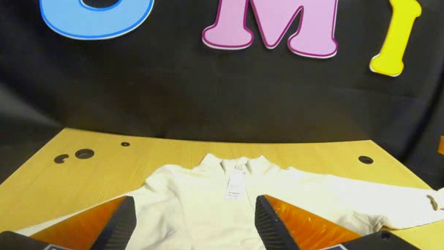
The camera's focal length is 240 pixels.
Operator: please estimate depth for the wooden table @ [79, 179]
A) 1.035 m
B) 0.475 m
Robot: B)
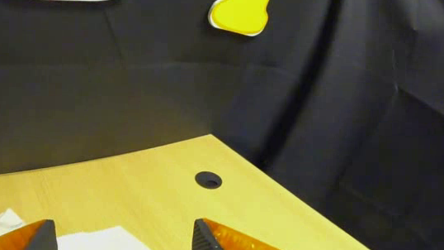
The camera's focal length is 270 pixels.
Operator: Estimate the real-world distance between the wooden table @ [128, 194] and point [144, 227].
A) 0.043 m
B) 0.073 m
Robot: B)
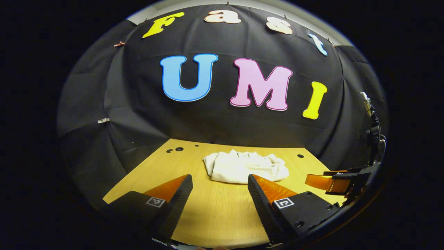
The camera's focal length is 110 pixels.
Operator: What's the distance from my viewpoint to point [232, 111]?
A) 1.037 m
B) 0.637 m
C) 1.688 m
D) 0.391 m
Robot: B)
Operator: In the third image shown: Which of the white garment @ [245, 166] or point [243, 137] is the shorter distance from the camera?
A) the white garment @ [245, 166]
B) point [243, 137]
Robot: A)
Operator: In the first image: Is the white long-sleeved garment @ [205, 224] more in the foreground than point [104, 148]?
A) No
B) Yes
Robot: B)
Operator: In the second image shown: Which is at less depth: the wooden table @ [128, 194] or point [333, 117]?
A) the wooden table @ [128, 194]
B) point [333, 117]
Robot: A)
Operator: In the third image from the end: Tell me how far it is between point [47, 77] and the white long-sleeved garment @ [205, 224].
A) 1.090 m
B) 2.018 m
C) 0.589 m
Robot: C)
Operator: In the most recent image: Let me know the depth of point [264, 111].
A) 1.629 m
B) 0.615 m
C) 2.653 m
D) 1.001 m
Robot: B)
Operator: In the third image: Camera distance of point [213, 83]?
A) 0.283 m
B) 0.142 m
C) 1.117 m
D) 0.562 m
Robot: D)
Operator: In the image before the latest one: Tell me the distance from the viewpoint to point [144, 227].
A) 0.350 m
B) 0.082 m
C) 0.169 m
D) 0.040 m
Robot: A)
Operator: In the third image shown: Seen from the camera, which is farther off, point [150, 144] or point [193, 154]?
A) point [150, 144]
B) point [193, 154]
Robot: A)
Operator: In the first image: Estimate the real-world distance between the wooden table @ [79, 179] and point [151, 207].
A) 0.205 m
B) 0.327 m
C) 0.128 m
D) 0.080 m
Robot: A)
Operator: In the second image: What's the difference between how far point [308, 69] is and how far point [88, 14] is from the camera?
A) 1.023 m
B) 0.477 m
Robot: B)
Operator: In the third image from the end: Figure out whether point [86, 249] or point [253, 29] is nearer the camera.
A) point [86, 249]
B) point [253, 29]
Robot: A)
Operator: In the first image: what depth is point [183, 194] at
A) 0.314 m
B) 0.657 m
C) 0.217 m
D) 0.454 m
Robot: D)
